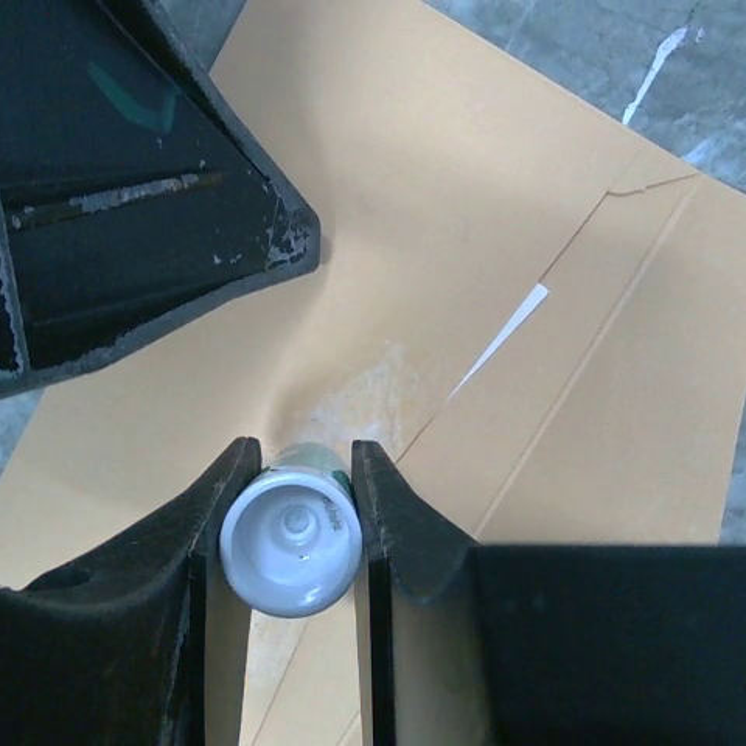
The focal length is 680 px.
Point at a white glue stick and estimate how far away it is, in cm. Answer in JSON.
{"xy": [291, 541], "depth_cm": 10.9}
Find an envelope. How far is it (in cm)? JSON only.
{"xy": [614, 390], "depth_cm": 16.3}
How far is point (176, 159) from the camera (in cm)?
11.6
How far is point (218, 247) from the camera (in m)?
0.128
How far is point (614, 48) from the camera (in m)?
0.152
